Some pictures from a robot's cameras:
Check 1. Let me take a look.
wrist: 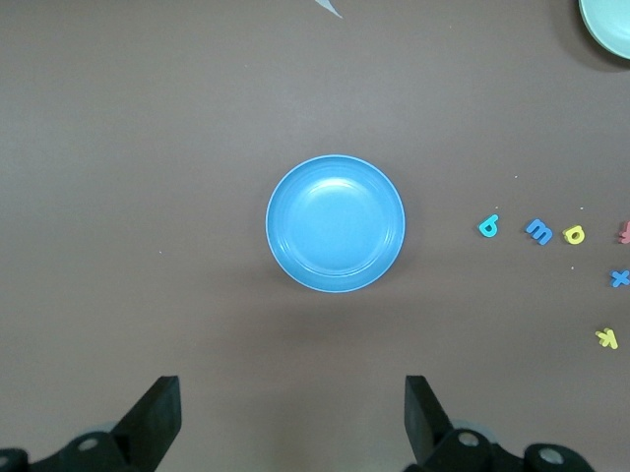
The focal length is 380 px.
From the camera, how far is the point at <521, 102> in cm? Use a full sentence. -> The z-distance from the camera to the point at <521, 102> is 52.7cm.
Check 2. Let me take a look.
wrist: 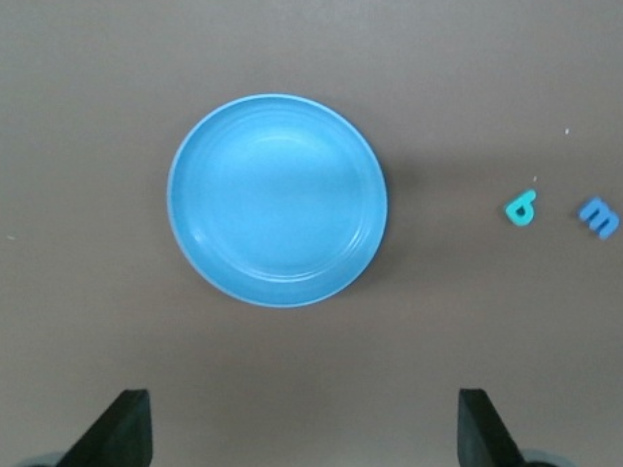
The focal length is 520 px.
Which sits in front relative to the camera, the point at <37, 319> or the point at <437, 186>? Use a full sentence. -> Of the point at <37, 319> and the point at <437, 186>, the shallower in depth is the point at <437, 186>.
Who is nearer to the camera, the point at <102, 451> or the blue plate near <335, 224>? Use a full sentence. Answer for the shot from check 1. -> Of the two, the point at <102, 451> and the blue plate near <335, 224>, the one nearest the camera is the point at <102, 451>.
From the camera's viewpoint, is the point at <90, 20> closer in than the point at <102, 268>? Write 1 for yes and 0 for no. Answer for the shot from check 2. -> 1
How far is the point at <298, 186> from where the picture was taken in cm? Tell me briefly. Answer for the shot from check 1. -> The point at <298, 186> is at a depth of 54.9cm.
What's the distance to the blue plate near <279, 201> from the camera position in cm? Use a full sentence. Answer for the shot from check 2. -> The blue plate near <279, 201> appears at a camera distance of 48.8cm.
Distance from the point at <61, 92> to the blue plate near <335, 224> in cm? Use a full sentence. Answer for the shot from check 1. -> The point at <61, 92> lies at a distance from the blue plate near <335, 224> of about 44.2cm.
